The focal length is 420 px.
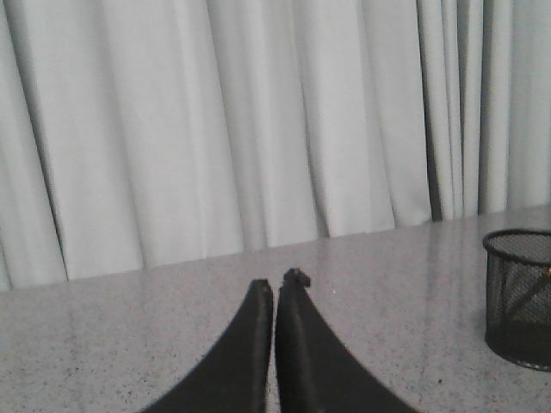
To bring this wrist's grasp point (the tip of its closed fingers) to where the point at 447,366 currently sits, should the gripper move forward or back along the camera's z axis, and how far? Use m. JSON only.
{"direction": "forward", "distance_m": 0.258}

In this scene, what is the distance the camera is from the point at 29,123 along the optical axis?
0.574 m

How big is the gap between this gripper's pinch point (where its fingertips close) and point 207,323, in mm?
385

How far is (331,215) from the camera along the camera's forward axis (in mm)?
748

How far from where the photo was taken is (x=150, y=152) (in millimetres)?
655

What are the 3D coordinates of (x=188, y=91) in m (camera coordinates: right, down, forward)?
(-0.128, -0.142, 0.619)

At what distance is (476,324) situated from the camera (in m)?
0.438

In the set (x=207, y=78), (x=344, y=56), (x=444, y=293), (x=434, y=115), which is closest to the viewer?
(x=444, y=293)

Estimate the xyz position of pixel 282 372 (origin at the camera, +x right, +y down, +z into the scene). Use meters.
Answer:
(0.002, 0.041, 0.096)

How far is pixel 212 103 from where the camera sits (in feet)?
2.077

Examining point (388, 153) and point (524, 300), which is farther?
point (388, 153)

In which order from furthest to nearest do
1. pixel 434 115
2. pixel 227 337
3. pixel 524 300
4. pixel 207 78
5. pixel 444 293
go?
pixel 434 115
pixel 207 78
pixel 444 293
pixel 524 300
pixel 227 337

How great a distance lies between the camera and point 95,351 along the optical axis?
1.424 ft

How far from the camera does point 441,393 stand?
0.342 m

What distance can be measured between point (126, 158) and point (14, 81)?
0.172m

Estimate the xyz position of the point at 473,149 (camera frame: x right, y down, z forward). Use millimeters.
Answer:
(378, -77, 821)

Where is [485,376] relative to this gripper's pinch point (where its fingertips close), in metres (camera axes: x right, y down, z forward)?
(0.176, 0.123, 0.242)

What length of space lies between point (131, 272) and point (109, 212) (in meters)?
0.097

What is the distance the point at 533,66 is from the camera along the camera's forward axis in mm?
813

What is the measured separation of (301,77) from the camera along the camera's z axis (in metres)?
0.711

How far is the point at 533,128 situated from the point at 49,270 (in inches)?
35.27

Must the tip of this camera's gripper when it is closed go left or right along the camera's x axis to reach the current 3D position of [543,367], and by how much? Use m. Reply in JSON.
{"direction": "right", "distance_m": 0.224}

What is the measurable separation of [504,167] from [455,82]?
207 mm

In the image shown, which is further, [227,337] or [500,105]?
[500,105]

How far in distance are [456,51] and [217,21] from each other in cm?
42.6

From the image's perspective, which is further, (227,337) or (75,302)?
(75,302)

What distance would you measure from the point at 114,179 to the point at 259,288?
1.844 feet
